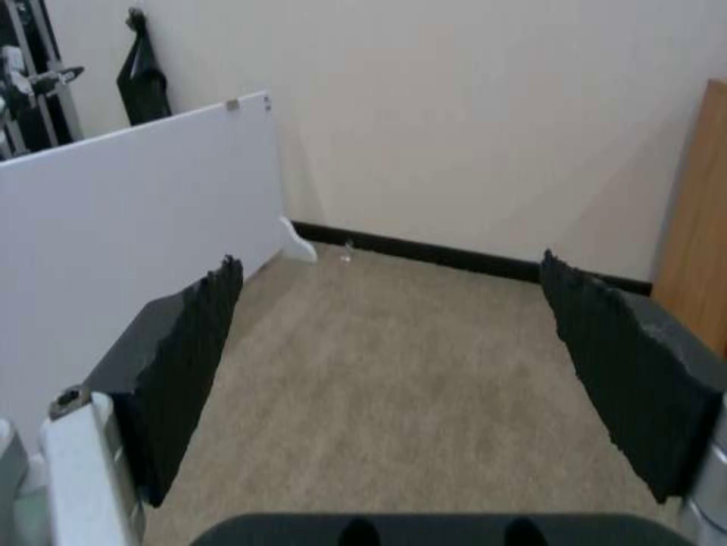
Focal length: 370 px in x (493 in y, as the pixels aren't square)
What is the true 3D distance from the surface at <540, 495> to the surface at <364, 279>?
a. 64.8 cm b. 126.8 cm
=> a.
How far away from the viewer does the surface at <251, 497> sit?
a. 127.4 cm b. 62.2 cm c. 30.4 cm
=> b.
Tell me the distance from the camera to the surface at <540, 495>.
a. 127.9 cm b. 13.3 cm c. 28.3 cm d. 60.2 cm
=> d.
Quick sanity check: the surface at <268, 112> more than 60 cm out from the camera?
a. Yes b. No
=> a.
how far past the surface at <453, 390> is the surface at <364, 279>, depth-wise
a. 34.3 cm b. 60.3 cm
=> a.
